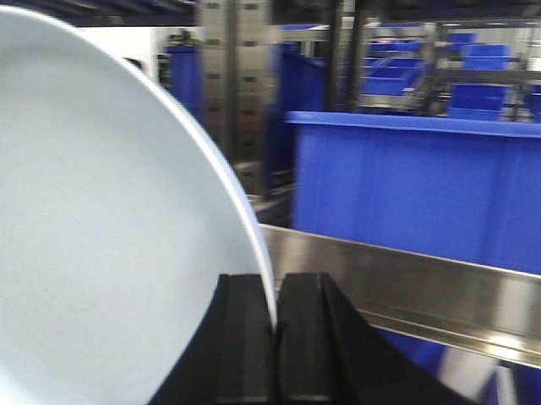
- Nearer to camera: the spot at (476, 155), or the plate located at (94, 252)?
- the plate located at (94, 252)
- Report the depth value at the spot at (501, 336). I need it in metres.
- ~0.449 metres
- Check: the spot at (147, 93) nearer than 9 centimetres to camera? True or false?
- false
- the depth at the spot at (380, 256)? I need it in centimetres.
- ~48.9 centimetres
